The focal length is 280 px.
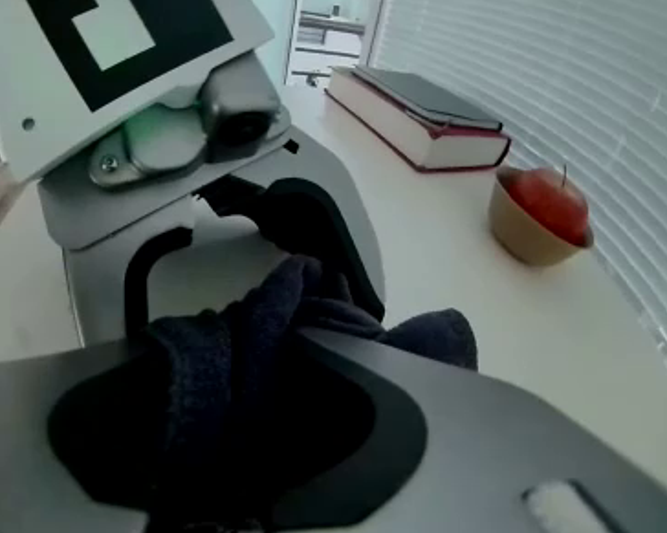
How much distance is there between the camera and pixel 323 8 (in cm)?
190.9

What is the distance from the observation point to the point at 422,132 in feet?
1.024

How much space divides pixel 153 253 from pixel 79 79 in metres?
0.069

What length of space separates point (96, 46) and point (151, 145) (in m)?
0.035

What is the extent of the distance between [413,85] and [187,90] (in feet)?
1.483

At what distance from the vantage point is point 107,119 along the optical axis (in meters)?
0.048

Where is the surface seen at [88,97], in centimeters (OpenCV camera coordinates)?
(-6.0, -4.0, 4.2)

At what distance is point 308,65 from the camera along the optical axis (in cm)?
183.1

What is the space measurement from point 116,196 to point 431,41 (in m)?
0.775

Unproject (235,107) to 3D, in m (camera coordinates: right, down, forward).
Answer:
(-0.028, -0.048, 0.071)

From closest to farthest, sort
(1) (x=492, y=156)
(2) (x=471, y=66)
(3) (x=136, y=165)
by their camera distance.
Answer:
(3) (x=136, y=165)
(1) (x=492, y=156)
(2) (x=471, y=66)

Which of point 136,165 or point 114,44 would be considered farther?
point 136,165

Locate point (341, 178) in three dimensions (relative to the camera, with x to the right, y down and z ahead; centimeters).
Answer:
(0.5, -4.3, 13.6)

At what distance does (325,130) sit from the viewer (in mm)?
351

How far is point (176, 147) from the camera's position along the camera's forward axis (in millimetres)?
74

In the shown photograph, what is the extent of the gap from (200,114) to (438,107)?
36.4cm

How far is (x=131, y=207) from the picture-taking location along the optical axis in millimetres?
77

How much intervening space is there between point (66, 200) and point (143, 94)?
1.92 inches

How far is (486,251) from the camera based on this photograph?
270 millimetres

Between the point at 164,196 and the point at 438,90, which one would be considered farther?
the point at 438,90

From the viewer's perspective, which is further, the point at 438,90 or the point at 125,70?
the point at 438,90

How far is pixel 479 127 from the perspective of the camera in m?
0.348

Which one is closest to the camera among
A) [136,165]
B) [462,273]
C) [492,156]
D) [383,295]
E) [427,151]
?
[136,165]
